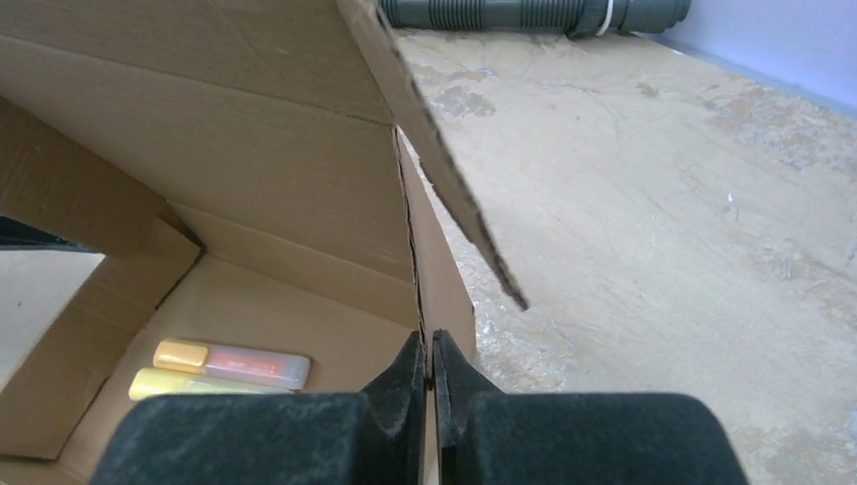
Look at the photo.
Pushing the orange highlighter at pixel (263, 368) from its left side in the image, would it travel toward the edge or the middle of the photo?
the middle

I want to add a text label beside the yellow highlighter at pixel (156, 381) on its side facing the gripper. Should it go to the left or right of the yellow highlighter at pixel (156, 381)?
right

